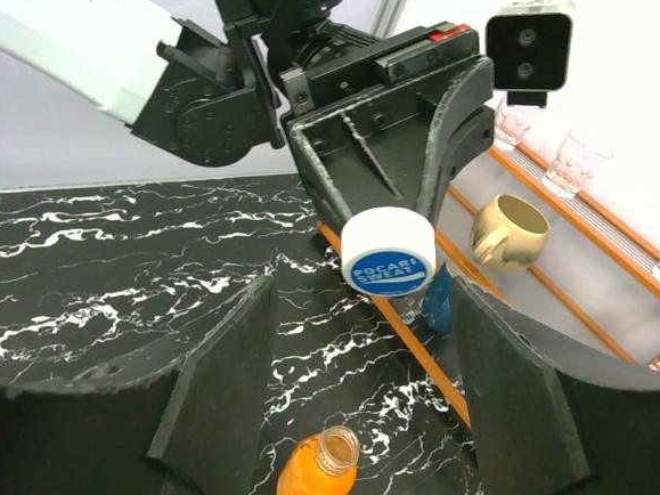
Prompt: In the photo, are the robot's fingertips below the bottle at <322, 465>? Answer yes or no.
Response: No.

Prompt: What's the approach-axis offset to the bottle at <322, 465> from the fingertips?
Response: About 1.1 centimetres.

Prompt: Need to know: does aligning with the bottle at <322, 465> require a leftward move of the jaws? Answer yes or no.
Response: Yes.

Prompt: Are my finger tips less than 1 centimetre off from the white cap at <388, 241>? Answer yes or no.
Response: No.

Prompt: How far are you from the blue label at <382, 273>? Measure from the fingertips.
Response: About 1.1 centimetres.

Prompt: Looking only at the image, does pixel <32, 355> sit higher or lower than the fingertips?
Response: Lower.

